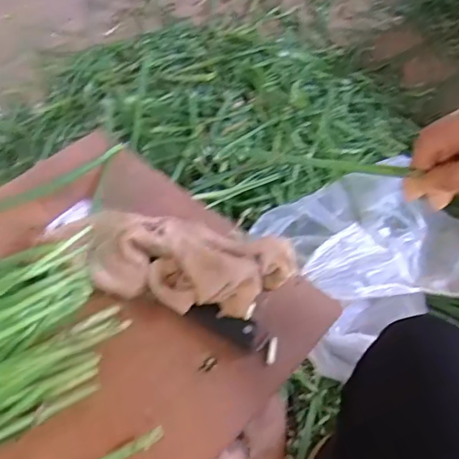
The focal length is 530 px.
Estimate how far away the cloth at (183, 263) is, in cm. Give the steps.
Endpoints: (93, 237), (293, 274)
Real size ~ 21.0 cm
Apparent size = sqrt((293 - 93)**2 + (274 - 237)**2) = 203 px
Distance = focal length * real size / apparent size = 530 * 21.0 / 203 = 54.8 cm
